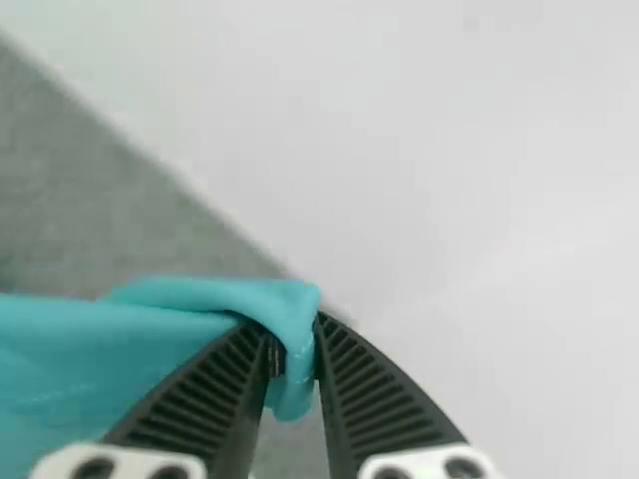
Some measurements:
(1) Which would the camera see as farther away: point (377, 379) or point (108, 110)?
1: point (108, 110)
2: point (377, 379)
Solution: 1: point (108, 110)
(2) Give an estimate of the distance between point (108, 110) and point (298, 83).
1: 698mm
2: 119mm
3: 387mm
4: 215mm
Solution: 4: 215mm
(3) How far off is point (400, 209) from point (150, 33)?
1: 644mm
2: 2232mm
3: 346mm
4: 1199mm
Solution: 3: 346mm
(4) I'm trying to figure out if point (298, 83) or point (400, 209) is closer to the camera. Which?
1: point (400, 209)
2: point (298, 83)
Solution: 2: point (298, 83)
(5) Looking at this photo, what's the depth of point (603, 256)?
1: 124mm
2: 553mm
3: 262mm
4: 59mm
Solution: 2: 553mm
